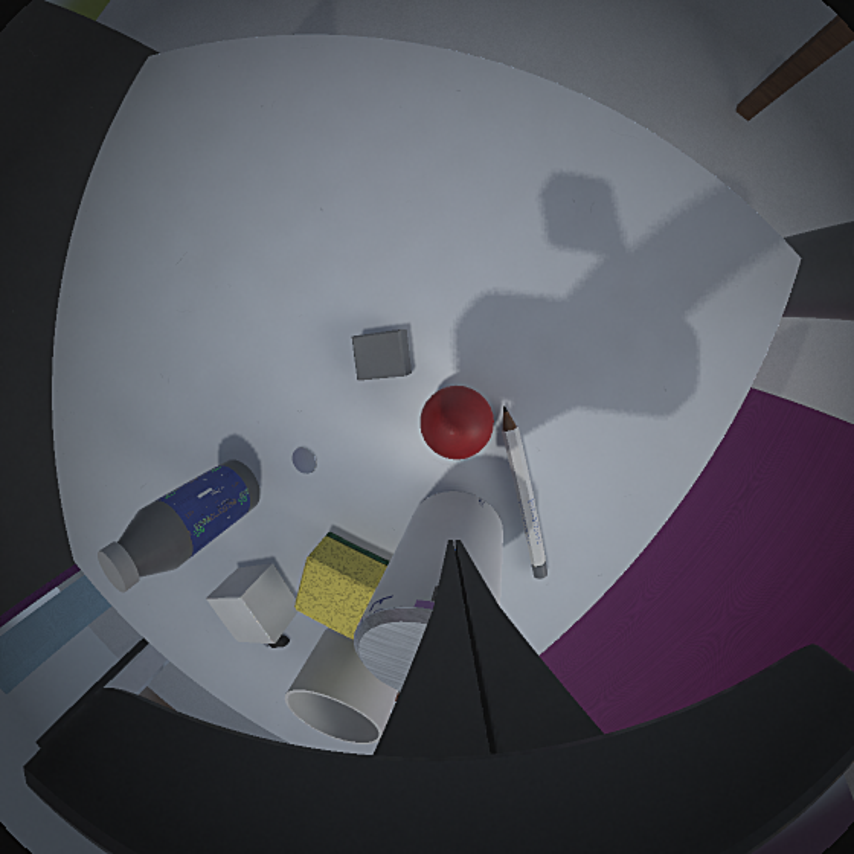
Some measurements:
### In the wrist-mounted camera's frame, is an up or a down shift needed to point at the can?
A: up
B: down
B

### Is the sponge located at <339, 583> sitting left or right of the fingertips?
A: right
B: left
B

### what's the side-to-side gap from the fingers to the coin
A: 10.4 cm right
B: 10.4 cm left
B

### What lateral correction lines the TCP up with the bottle?
A: 17.4 cm left
B: 17.4 cm right
A

### fingertips to the ball, full move in tool frame pls
A: 0.4 cm right; 5.0 cm up; 4.6 cm forward
B: 0.4 cm right; 5.0 cm down; 4.6 cm forward
A

### Check the distance from my fingertips to the pencil.
A: 9.3 cm
B: 5.1 cm
A

